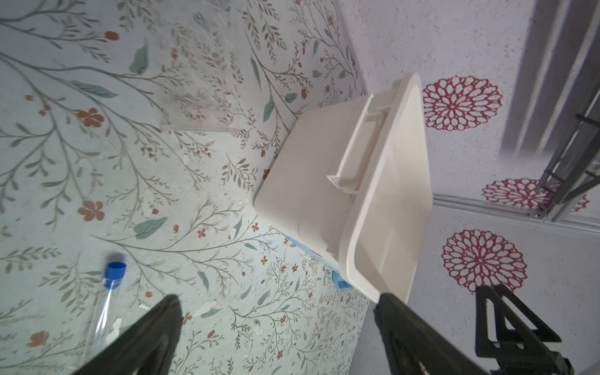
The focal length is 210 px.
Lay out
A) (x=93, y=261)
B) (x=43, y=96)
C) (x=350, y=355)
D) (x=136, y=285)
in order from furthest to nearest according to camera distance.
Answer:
(x=350, y=355) > (x=136, y=285) > (x=93, y=261) > (x=43, y=96)

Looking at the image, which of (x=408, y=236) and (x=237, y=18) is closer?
(x=237, y=18)

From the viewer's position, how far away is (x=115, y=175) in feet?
0.645

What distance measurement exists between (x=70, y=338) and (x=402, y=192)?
1.739 ft

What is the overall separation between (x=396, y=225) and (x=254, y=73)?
0.401m

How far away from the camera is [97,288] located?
0.651 ft

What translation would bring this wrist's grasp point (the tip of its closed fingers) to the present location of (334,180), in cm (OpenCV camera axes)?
(5.2, -5.6, 11.5)

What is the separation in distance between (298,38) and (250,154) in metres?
0.198

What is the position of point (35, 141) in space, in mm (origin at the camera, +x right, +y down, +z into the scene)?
(-187, -32, 158)

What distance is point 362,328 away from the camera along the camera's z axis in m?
0.793

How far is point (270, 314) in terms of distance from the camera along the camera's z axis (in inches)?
15.13

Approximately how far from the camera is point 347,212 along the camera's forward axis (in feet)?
0.654

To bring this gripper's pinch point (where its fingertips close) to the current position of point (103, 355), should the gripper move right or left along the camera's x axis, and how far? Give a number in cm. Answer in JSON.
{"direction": "left", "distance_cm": 5.2}

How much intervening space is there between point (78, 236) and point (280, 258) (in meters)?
0.278

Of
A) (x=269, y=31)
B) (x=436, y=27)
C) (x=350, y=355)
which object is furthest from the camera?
(x=350, y=355)

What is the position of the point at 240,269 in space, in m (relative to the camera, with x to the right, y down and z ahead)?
(-0.063, 0.119, 0.319)

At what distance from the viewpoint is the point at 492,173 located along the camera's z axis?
2.065 ft

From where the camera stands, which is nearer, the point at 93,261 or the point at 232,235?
the point at 93,261

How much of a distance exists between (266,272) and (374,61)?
506 millimetres

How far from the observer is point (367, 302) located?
776 millimetres

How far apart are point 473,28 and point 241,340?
2.107 ft

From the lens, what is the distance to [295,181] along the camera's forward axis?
27.4 centimetres

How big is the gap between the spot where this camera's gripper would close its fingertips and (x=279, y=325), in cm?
37.6

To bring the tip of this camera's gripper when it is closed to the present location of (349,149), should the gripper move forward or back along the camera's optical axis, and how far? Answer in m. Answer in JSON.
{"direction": "forward", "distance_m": 0.103}

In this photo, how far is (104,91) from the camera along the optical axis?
183mm

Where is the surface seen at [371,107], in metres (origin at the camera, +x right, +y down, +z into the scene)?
(0.102, -0.084, 0.241)

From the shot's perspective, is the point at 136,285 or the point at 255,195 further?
the point at 255,195
